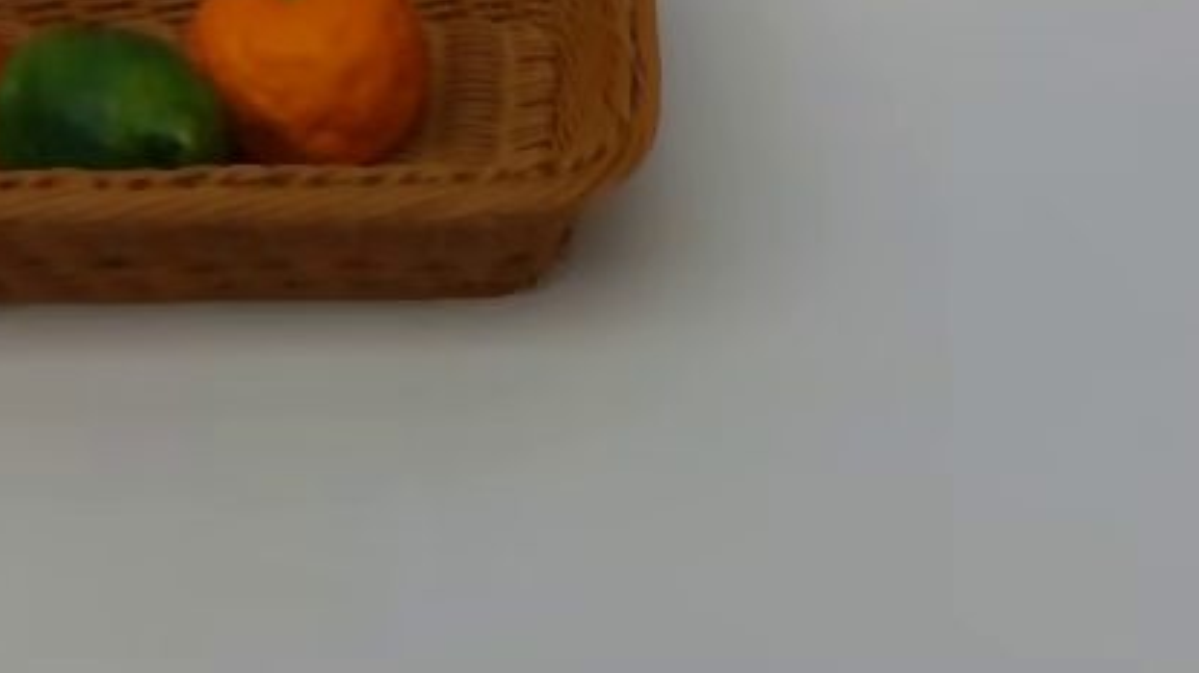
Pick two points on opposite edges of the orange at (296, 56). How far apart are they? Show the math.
True size: about 7.5 cm
Edges: (195, 56), (426, 56)
Size in the image = 426 - 195 = 231 px
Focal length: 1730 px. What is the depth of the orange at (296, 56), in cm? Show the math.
Depth = focal length * true size / size in the image = 1730 * 7.5 / 231 = 56.2 cm
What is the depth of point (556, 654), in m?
0.46
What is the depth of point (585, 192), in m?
0.50
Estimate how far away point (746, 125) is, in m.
0.61
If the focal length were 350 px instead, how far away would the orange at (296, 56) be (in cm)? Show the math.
Depth = focal length * true size / size in the image = 350 * 7.5 / 231 = 11.4 cm
